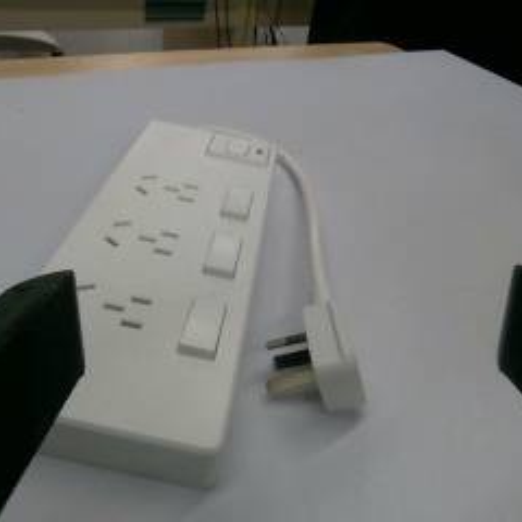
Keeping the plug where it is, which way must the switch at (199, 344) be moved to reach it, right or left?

right

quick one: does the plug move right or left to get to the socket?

left

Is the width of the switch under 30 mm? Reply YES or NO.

YES

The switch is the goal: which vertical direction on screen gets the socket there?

down

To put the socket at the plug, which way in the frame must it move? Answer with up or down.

down

